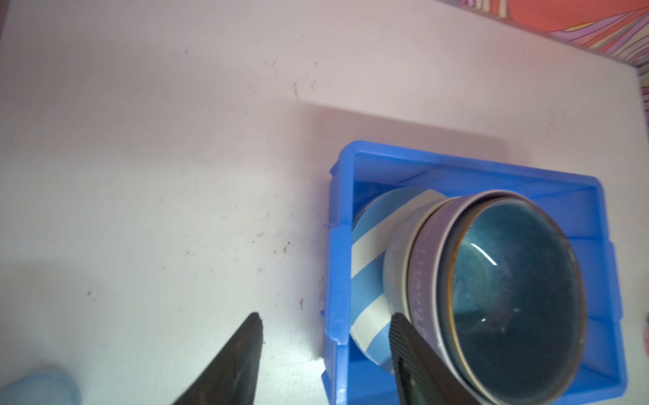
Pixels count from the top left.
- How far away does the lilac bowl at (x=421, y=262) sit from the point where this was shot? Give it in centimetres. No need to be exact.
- 17 cm
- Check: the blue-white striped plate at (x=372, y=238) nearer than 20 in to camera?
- yes
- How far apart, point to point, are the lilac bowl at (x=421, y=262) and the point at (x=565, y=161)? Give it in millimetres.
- 477 mm
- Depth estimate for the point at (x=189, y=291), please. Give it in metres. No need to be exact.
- 0.25 m
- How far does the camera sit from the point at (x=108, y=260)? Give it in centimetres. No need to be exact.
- 23 cm
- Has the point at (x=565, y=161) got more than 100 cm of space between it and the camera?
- no
